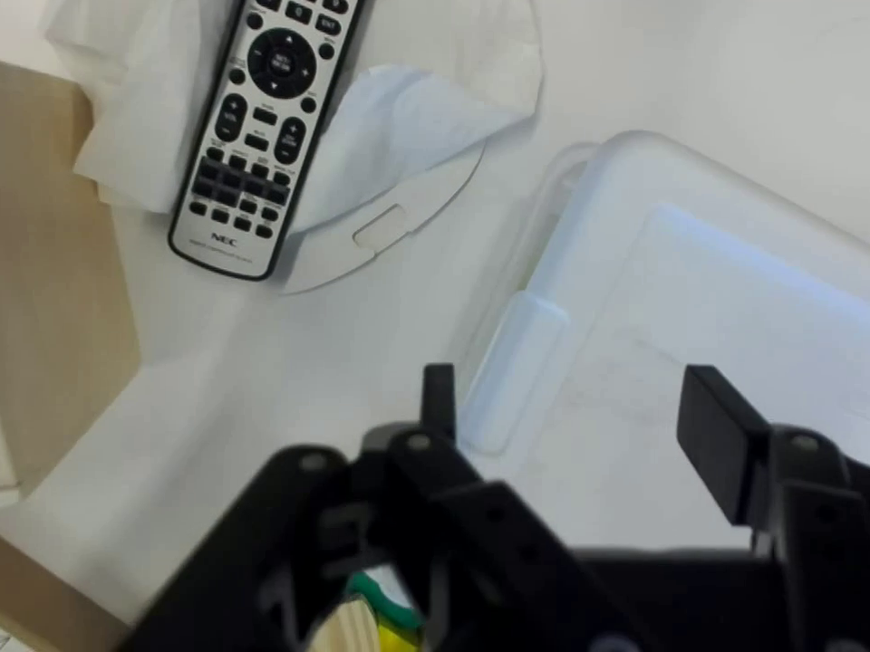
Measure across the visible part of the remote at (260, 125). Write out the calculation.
Actual size ≈ 5.0 cm
Opposite edges: (207, 108), (315, 144)
Size in the image = sqrt((315 - 207)^2 + (144 - 108)^2) = 114 px
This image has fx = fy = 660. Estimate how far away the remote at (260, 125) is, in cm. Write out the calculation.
Depth = focal length * actual size / size in the image = 660 * 5.0 / 114 = 28.9 cm
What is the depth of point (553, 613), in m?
0.074
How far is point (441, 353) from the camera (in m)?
0.366
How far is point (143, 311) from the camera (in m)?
0.336
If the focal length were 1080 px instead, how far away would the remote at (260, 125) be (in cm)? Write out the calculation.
Depth = focal length * actual size / size in the image = 1080 * 5.0 / 114 = 47.4 cm
